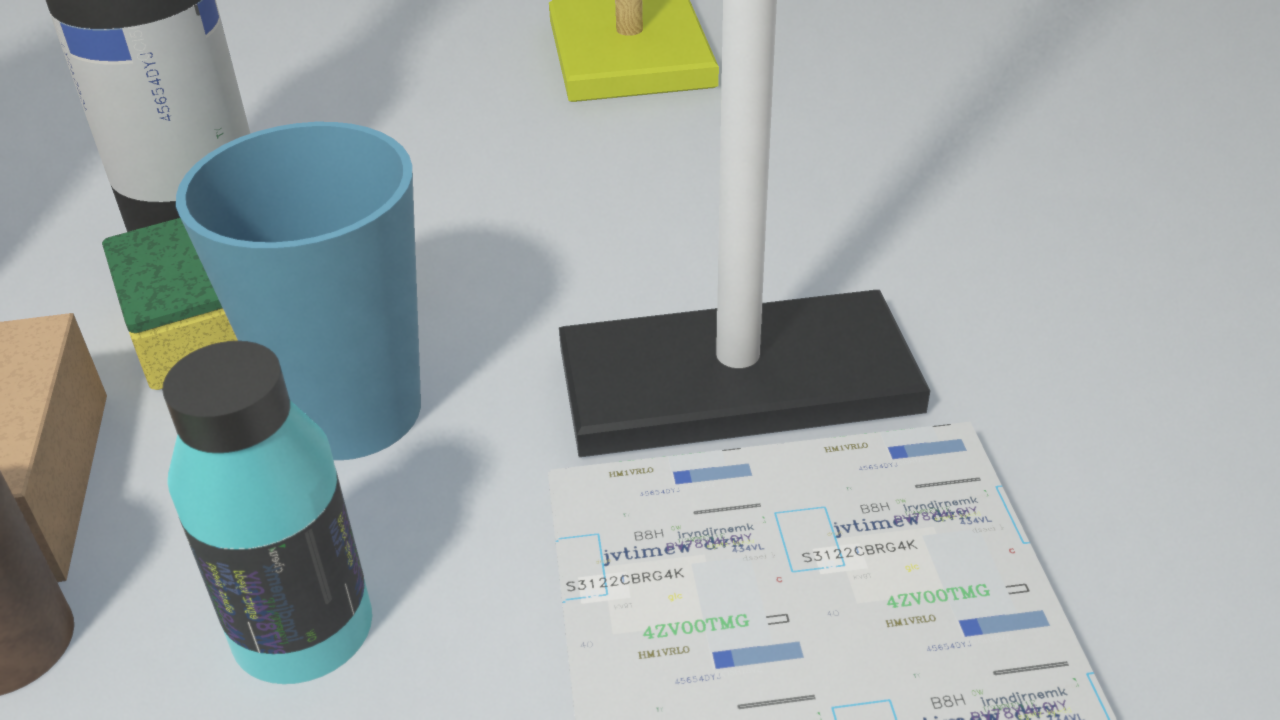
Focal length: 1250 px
Pick the nearer of the cup at pixel (322, 283) and the bottle at pixel (264, 515).
the bottle

Roughly how far is the cup at pixel (322, 283) from the spot at pixel (698, 548) in the actual scene? I need it in cm.
14.4 cm

closer to camera: the spot at pixel (81, 290) or the spot at pixel (252, 654)?
the spot at pixel (252, 654)

Guess how far the spot at pixel (675, 550) is from the lens. I need it in cm.
39.6 cm

Is the spot at pixel (698, 548) in excess of 53 cm from the lens? Write 1 for yes and 0 for no.
0

